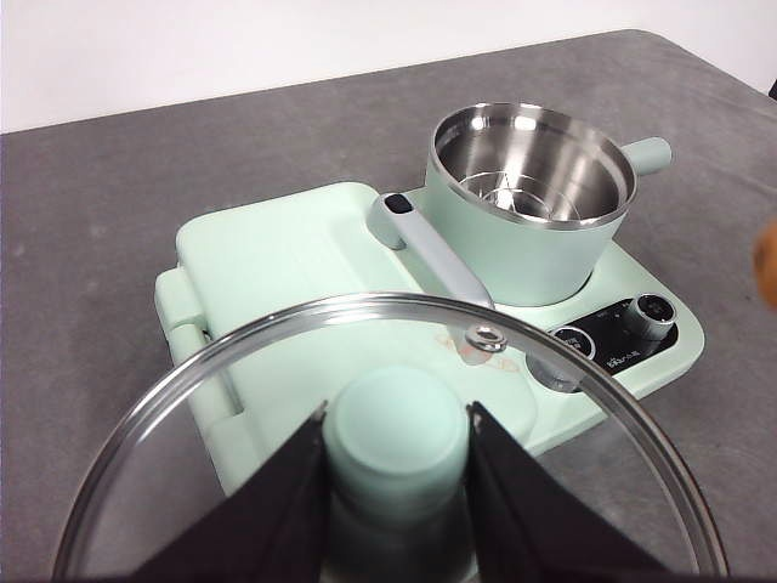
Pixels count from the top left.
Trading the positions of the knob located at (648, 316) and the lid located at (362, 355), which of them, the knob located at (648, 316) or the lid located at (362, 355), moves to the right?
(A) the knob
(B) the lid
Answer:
B
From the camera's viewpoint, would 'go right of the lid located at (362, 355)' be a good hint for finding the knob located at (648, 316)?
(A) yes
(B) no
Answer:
A
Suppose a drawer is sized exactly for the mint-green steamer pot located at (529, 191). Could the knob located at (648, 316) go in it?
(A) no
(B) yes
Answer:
B
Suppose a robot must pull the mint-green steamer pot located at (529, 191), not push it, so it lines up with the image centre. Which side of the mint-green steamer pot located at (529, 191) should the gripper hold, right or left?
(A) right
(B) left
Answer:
B
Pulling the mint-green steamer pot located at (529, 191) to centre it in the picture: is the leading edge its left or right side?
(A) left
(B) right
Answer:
A
